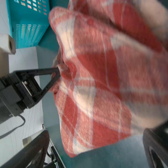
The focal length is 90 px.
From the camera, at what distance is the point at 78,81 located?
0.483ft

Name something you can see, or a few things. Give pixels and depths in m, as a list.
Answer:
- plaid skirt [103, 87]: 0.118 m

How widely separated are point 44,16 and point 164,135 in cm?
37.0

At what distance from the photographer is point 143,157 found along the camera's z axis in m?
0.105

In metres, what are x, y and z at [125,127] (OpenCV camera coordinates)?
(0.047, 0.046, 0.102)

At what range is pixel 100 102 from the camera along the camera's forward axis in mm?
119

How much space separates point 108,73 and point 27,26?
303 mm

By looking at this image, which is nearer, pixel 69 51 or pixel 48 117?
pixel 69 51

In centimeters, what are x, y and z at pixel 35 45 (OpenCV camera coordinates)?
(-22.7, -17.6, 48.0)

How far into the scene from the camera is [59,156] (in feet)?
1.354

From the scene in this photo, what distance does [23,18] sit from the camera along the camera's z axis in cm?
26.2

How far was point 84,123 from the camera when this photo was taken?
0.145 m

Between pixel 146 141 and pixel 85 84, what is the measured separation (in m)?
0.091

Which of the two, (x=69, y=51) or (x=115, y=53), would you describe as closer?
(x=115, y=53)

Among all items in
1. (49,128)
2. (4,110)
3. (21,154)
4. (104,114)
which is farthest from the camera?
(49,128)

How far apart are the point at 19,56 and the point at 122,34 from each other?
648 mm

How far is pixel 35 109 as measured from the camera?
25.75 inches

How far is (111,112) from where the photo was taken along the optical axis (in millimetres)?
111
